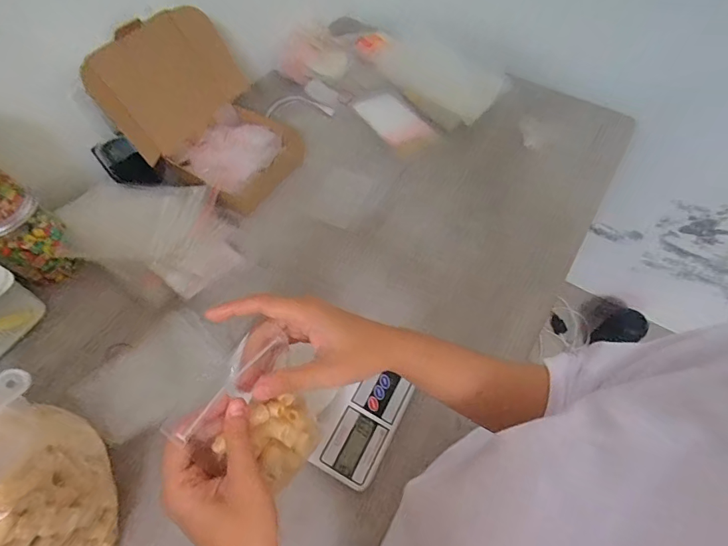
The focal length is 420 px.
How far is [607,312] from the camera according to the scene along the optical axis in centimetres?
139.3

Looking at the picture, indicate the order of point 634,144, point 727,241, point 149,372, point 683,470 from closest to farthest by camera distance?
1. point 683,470
2. point 149,372
3. point 634,144
4. point 727,241

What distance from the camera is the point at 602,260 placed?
4.240 feet

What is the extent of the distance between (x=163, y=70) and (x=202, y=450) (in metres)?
0.63

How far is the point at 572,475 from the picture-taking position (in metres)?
0.23

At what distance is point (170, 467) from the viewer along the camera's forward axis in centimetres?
25.8

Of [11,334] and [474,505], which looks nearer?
[474,505]

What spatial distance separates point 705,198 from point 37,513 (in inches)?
53.05

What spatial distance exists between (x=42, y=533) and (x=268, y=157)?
1.805 ft

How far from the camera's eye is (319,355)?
0.994 feet

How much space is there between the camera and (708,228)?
1.08m

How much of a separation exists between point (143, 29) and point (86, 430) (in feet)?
1.84

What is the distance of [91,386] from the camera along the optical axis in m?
0.53

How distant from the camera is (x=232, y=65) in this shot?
74.3 cm

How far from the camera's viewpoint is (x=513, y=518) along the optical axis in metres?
0.24

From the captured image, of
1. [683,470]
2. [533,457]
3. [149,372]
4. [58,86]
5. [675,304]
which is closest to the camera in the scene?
[683,470]

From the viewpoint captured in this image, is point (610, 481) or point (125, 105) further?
point (125, 105)

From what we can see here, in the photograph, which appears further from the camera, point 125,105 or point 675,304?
point 675,304

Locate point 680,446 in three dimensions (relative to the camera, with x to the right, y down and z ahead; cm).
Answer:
(15.5, 8.5, 20.4)

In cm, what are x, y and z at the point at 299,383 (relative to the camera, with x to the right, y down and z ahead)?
(-4.6, 7.9, 29.8)

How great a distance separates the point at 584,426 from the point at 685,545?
79 millimetres

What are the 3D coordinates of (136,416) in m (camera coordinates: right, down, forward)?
(-0.272, 0.172, 0.501)

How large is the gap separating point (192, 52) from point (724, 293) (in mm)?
1453
